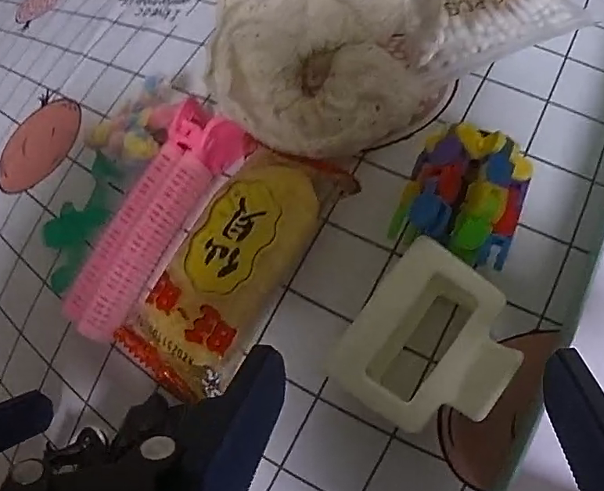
(1) Less than 6.9 cm between the lens and the cream rectangular hair clip at (425, 347)?
Solution: no
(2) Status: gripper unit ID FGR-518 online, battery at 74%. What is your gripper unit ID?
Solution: It's FGR-518.
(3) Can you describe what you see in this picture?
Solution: Several small items, including a pink ridged clip, a packaged snack, a cream rectangular clip and a cluster of colourful pieces, lie on a white surface with a dark grid and cartoon drawings.
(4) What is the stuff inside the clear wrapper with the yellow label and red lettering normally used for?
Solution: It looks like a packaged snack, which is normally eaten.
(5) Checking: how far is point (595, 22) from my camera right now (centimetres)?
Solution: 15.8
